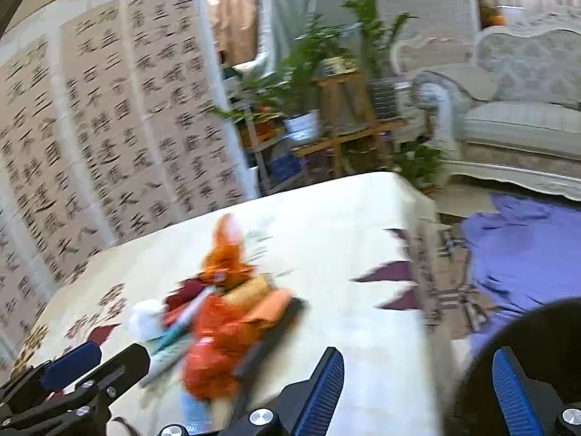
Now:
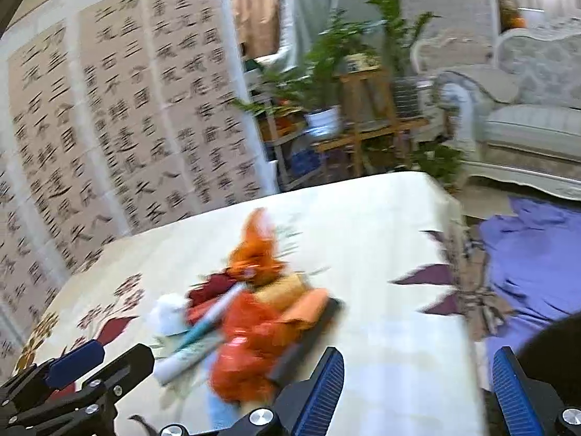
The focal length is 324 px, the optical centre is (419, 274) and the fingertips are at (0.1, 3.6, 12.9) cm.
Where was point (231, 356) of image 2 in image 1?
[199, 355]
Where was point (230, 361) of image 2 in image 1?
[198, 360]
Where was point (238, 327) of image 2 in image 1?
[207, 328]
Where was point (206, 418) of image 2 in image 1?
[182, 417]
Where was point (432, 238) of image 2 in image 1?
[395, 236]
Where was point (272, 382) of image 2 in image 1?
[238, 379]
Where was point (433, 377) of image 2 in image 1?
[386, 370]
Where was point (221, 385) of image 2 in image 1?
[192, 383]
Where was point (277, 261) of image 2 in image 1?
[246, 265]
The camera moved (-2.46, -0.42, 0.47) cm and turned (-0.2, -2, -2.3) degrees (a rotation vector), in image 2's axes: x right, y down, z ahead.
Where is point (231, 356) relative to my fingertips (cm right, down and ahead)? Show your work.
Match in image 1: (199, 355)
Lens distortion: too large to triangulate
Estimated depth ~ 18.0 cm
Right of the camera ~ -12.3 cm
Down from the camera ~ 5.4 cm
From the fingertips = (right, down, depth) - fingertips = (-12.3, 5.4, 18.0) - (0.1, 3.6, 12.9) = (-12.4, 1.8, 5.1) cm
If I closed now, would that point be between the fingertips? no
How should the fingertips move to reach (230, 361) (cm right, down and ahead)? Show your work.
Match in image 1: (198, 360)
Lens distortion: too large to triangulate
Estimated depth ~ 17.8 cm
Right of the camera ~ -12.2 cm
Down from the camera ~ 5.7 cm
From the fingertips = (right, down, depth) - fingertips = (-12.2, 5.7, 17.8) - (0.1, 3.6, 12.9) = (-12.3, 2.1, 4.9) cm
If I closed now, would that point be between the fingertips? no
